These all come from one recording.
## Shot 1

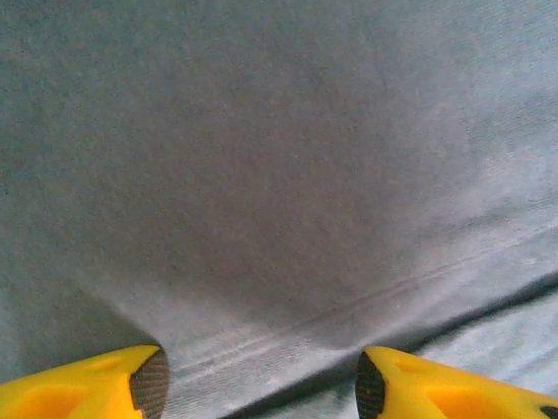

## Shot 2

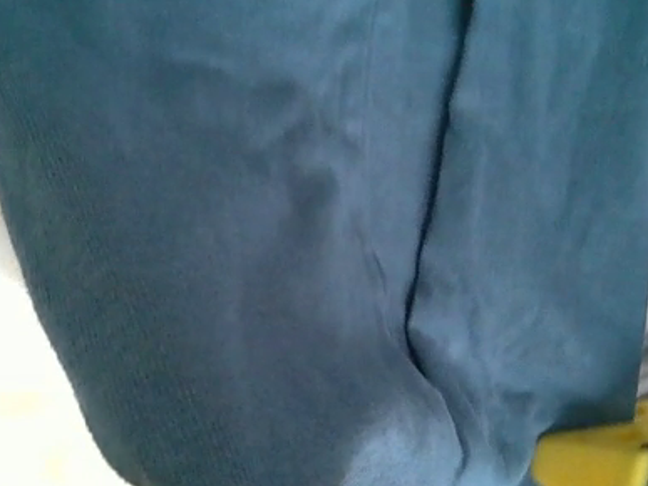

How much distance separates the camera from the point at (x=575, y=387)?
roughly 24.8 centimeters
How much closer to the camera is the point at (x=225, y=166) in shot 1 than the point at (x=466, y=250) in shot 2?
15.5 centimeters
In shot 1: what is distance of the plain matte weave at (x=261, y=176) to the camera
roughly 8.2 centimeters
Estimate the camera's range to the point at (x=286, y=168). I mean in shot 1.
roughly 8.3 centimeters
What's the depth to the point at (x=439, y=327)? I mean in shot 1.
roughly 11.0 centimeters
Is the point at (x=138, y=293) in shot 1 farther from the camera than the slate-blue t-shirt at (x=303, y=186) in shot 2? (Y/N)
N
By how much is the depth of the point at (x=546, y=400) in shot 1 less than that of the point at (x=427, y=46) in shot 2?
14.7 centimeters
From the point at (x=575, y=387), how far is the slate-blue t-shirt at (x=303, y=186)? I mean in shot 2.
roughly 13.6 centimeters
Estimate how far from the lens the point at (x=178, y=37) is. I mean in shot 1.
roughly 6.9 centimeters
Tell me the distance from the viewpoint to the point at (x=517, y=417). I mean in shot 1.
roughly 6.3 centimeters
